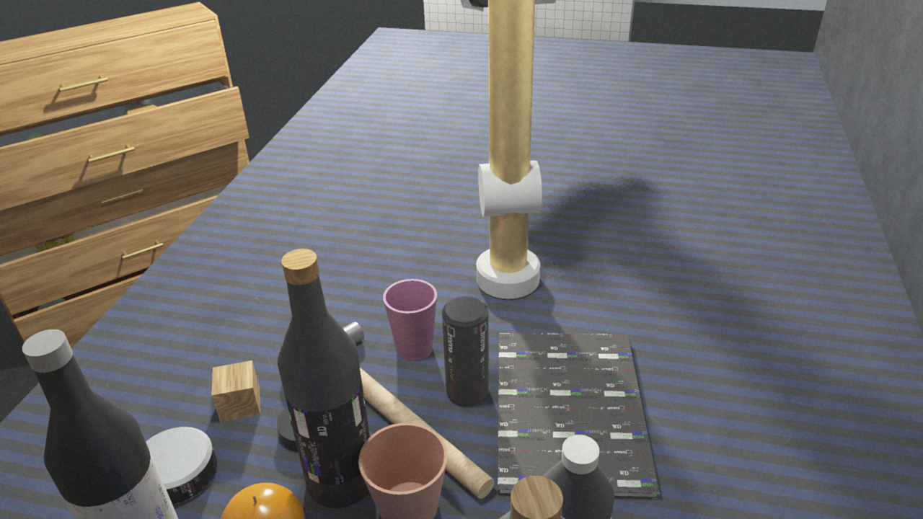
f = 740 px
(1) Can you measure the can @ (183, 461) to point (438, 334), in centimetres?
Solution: 35.9 cm
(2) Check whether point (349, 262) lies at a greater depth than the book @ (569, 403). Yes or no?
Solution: yes
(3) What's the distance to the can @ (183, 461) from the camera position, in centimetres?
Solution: 80.0 cm
